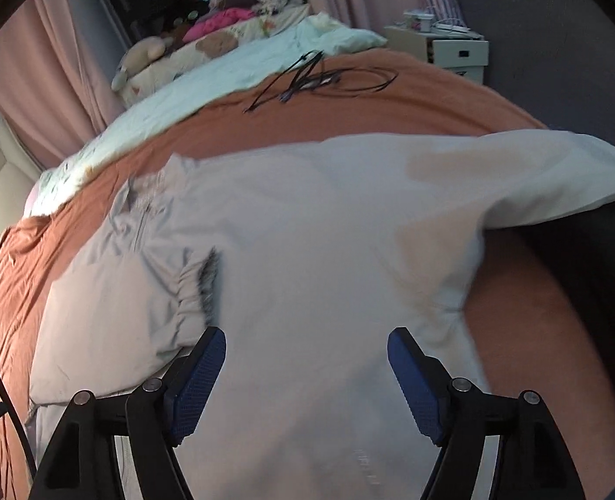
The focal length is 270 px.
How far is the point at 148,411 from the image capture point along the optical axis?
0.06m

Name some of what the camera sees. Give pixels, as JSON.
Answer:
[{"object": "pale garment", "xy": [310, 250]}]

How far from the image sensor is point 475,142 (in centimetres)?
33.3

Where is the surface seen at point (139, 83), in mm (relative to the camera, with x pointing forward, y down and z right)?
(1010, -888, -875)

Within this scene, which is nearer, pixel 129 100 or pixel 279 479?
pixel 279 479

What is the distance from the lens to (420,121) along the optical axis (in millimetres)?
408

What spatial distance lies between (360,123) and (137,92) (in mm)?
1298

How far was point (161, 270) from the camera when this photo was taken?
335mm

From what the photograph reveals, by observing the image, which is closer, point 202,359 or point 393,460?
point 202,359

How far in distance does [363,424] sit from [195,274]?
0.815ft

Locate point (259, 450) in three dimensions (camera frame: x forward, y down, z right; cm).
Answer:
(16.8, 15.9, -3.8)

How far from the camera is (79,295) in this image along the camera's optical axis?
0.37m

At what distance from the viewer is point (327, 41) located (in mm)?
733

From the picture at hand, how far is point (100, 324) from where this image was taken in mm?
310

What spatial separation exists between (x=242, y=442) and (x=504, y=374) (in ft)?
0.73

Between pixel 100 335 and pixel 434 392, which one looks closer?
pixel 434 392

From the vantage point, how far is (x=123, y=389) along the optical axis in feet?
0.77

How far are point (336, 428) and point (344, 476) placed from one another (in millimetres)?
40
